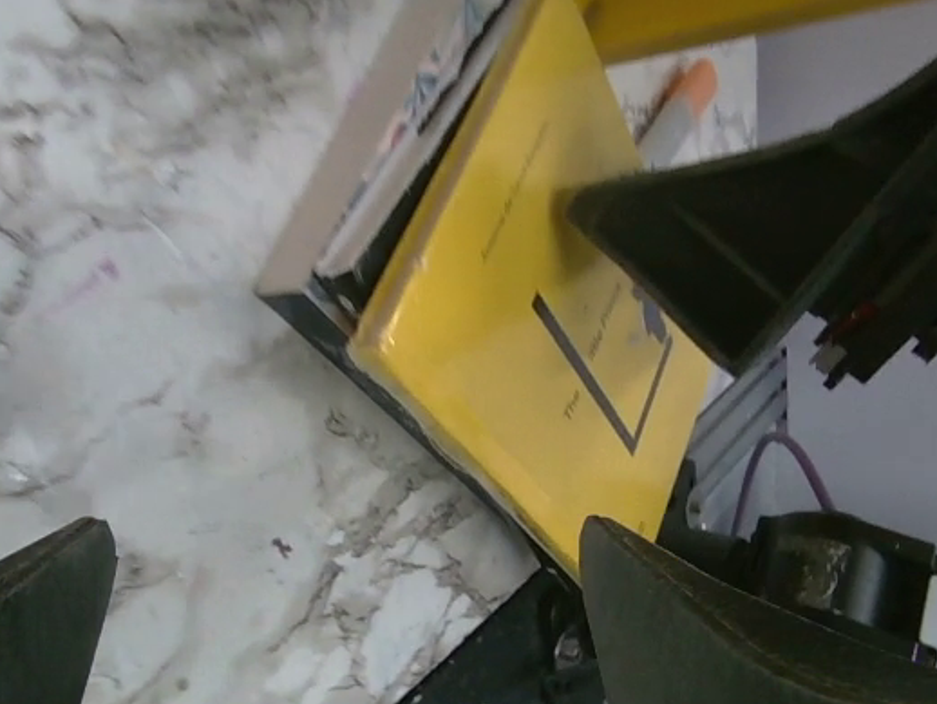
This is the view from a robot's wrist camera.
Input: Need the left-right offset of the mustard yellow book wrt the fingertips.
Output: Approximately 61 mm right.
Input: The mustard yellow book: still ahead of the fingertips after they advance 53 mm in the direction they face? (yes/no)
Output: yes
